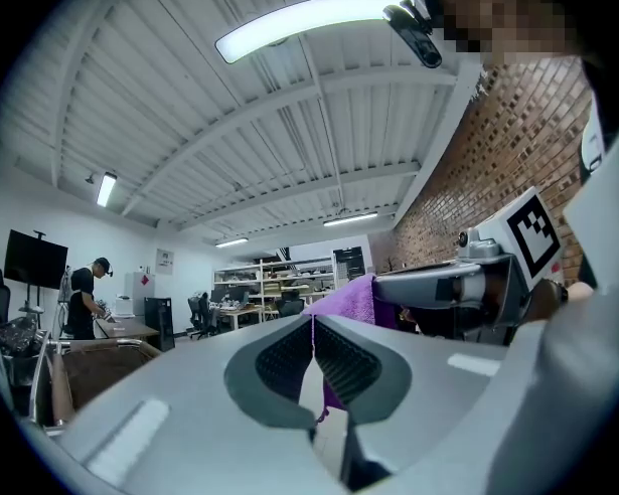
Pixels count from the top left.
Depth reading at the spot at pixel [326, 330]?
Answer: 0.086 m.
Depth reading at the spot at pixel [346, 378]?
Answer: 0.070 m.
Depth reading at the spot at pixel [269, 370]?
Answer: 0.063 m.
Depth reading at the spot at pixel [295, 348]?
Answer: 0.082 m.
